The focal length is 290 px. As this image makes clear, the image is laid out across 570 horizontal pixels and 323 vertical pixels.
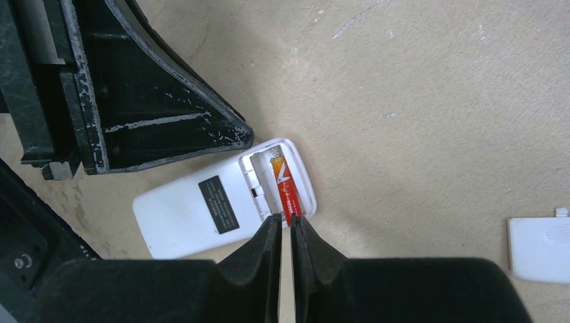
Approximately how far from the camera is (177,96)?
14.8 cm

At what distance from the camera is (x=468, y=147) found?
0.522 feet

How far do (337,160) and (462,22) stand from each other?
9.9 cm

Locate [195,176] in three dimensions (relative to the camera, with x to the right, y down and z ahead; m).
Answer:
(-0.063, 0.007, 0.194)

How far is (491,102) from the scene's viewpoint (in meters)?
0.15

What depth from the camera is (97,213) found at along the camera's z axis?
0.25m

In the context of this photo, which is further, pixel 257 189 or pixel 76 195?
pixel 76 195

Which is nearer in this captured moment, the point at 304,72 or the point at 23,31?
the point at 23,31

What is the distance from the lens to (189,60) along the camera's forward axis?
0.662 feet

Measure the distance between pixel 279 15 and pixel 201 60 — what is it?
0.06 metres

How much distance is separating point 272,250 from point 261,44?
13.6 centimetres

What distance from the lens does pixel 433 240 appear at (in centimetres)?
17.1

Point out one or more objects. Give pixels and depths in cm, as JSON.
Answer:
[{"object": "loose cover", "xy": [538, 249], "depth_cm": 15.2}, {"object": "remote control", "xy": [195, 208], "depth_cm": 19.7}, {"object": "battery", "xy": [288, 192], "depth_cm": 17.2}, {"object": "tabletop", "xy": [437, 101], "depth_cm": 16.0}]

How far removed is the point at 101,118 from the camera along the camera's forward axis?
5.07 inches

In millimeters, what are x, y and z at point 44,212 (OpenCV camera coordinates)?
(-227, 43, 266)

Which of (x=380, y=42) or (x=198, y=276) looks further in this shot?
(x=380, y=42)

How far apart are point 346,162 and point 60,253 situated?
10.73 inches

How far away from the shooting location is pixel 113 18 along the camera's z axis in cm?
11.6
